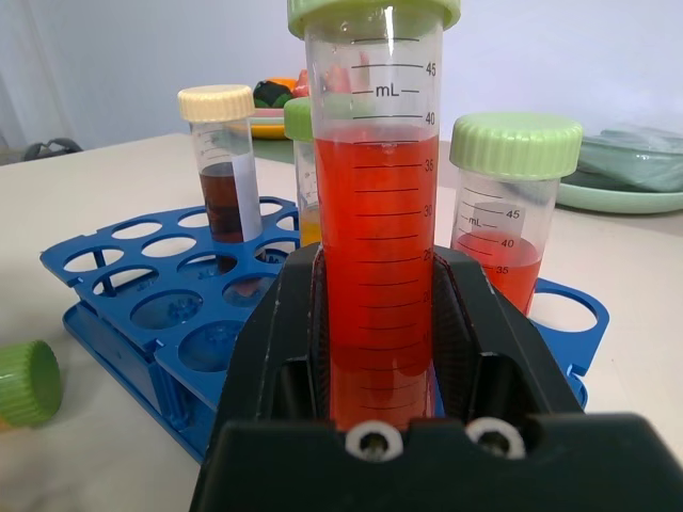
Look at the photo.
Taking the point at (614, 382) as the reference, the point at (54, 257) is farther away by 1 inch.
As the crow flies, the point at (131, 445) to the red tube at (510, 219) is 6 inches.
The estimated distance from the point at (54, 257) to the point at (666, 150) is 18 inches.
The red tube at (510, 219) sits 4 inches from the camera.
Of the point at (666, 150) and the point at (131, 445), the camera is closer to the point at (131, 445).
Between the point at (476, 161) and the point at (56, 40), the greater distance from the camera belongs to the point at (56, 40).
Along the camera's viewing axis, the point at (638, 412) is 7 inches out.
